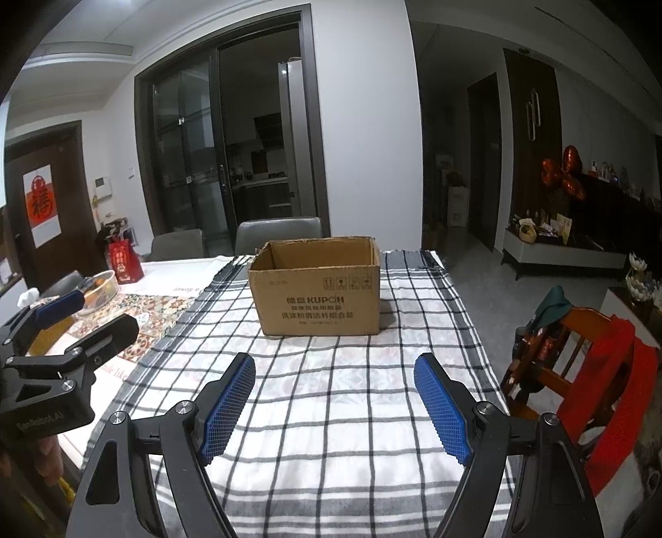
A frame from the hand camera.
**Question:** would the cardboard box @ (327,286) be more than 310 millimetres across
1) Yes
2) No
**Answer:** 2

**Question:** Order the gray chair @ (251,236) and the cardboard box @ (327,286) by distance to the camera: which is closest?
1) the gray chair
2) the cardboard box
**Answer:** 2

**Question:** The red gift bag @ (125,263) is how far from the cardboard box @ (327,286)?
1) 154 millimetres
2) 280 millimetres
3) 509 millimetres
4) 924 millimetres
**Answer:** 4

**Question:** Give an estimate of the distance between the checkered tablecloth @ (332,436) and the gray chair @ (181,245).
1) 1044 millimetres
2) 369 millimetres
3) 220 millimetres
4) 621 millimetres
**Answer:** 1

